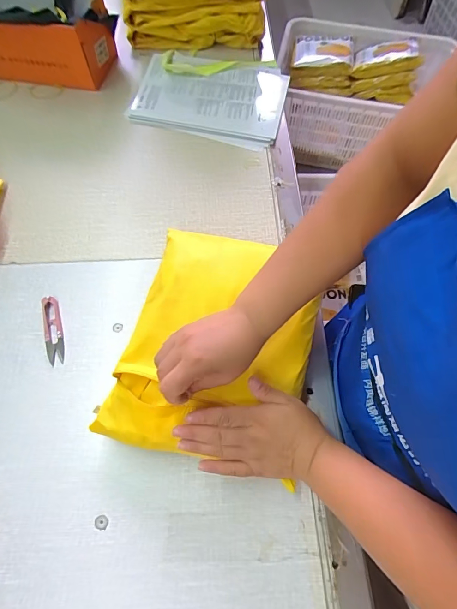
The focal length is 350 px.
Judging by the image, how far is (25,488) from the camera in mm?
411

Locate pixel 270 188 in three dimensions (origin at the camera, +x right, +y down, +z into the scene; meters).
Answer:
(0.075, -0.208, 0.626)

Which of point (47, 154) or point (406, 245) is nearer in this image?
point (406, 245)

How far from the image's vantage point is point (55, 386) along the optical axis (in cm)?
46.3

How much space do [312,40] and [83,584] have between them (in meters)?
2.366

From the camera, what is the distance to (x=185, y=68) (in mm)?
739

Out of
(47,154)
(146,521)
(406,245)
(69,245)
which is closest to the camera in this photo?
(406,245)

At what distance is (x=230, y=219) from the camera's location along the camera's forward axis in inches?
23.29

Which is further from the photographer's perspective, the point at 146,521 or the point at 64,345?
the point at 64,345

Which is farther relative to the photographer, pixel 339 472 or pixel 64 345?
pixel 64 345

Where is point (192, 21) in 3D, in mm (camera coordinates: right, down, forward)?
(-78, -610, 759)

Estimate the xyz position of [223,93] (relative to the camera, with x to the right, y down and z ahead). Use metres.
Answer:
(-0.011, -0.446, 0.742)

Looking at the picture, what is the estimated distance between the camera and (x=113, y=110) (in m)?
0.701

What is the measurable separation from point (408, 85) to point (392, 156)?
1.988 metres

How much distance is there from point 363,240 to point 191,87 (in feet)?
1.931

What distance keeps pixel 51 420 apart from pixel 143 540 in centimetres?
18.3

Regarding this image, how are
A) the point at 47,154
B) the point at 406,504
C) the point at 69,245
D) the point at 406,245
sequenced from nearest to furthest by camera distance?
the point at 406,245, the point at 406,504, the point at 69,245, the point at 47,154

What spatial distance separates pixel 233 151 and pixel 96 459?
1.852 feet

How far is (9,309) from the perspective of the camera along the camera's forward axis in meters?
0.513

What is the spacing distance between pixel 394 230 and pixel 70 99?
2.399 feet

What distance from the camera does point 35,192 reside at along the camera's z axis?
0.606 metres

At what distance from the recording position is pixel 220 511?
39.7 cm

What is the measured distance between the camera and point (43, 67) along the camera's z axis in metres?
0.696
